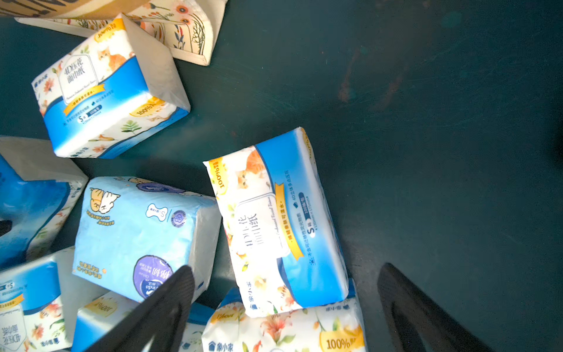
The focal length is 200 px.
What's the camera's distance to the floral pack at 280,219 (inches)?

6.1 in

What depth would a depth sensor at the camera report for the pale blue pack at 134,232 (inches)?

7.6 in

the depth at point 242,235 (inches)?

6.3 in

Check: point 234,33 nearer than 4 in to camera? Answer yes or no.

no

Is point 359,16 at less than 20 in from the camera? Answer yes or no.

yes

